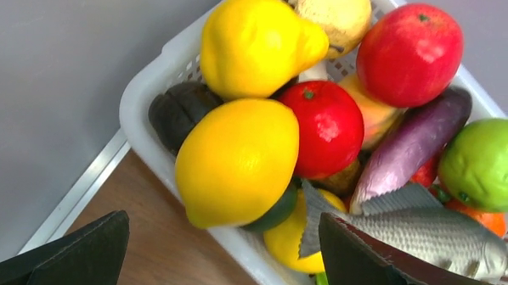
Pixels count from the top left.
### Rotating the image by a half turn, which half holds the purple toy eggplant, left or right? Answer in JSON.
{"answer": "left"}

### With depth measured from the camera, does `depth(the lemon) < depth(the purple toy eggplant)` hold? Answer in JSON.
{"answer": "yes"}

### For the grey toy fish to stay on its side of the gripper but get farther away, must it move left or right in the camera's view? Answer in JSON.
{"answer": "right"}

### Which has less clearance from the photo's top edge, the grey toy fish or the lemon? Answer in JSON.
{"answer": "the lemon"}

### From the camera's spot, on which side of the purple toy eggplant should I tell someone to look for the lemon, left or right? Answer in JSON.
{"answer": "left"}

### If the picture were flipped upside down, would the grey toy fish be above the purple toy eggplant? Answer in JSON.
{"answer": "yes"}

